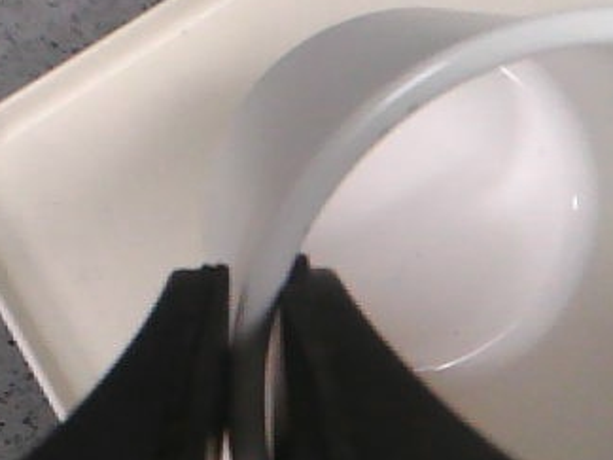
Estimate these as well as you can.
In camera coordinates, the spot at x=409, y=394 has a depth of 8.7 cm.
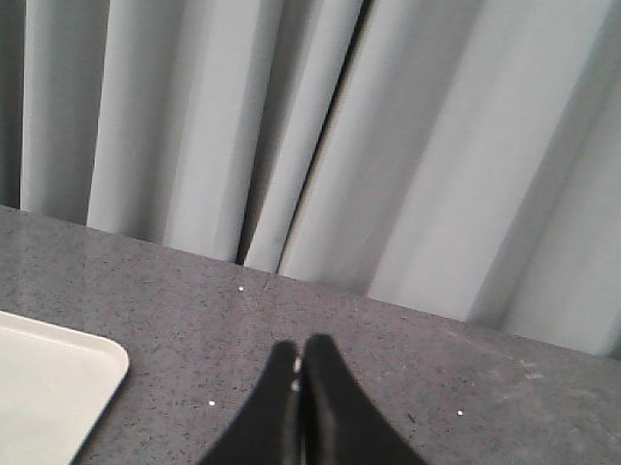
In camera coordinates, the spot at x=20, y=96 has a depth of 68.9 cm.
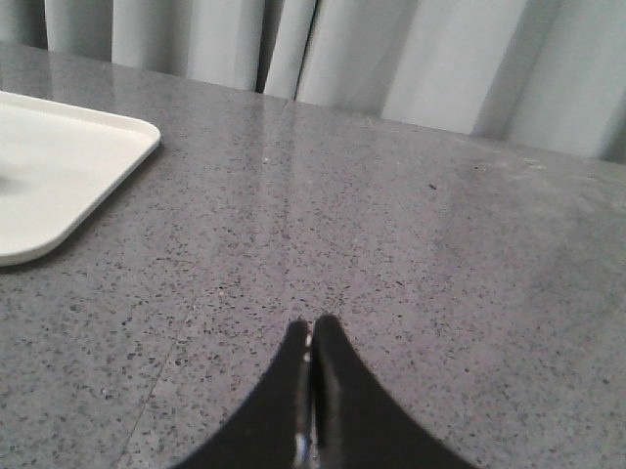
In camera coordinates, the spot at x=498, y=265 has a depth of 36.2 cm.
